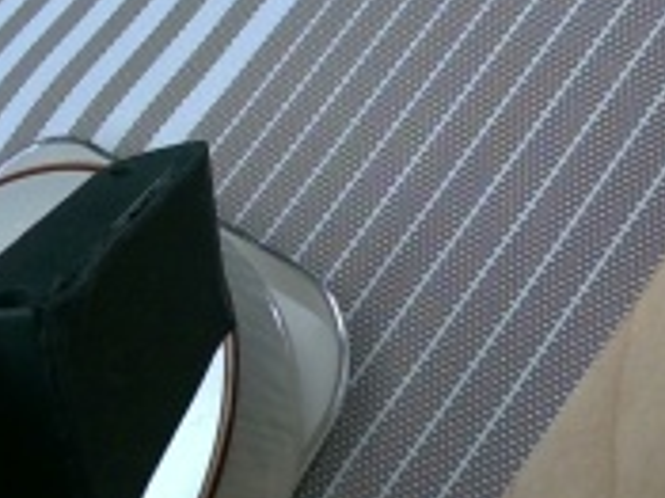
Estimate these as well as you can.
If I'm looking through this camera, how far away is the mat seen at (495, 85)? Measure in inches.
9.4 in.

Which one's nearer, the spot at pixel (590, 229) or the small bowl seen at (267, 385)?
The small bowl seen at (267, 385).

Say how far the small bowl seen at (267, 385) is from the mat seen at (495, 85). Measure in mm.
Approximately 120 mm.

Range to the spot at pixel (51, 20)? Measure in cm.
Maybe 34.1 cm.

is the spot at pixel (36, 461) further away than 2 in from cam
Yes

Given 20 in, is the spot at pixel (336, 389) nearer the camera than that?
Yes

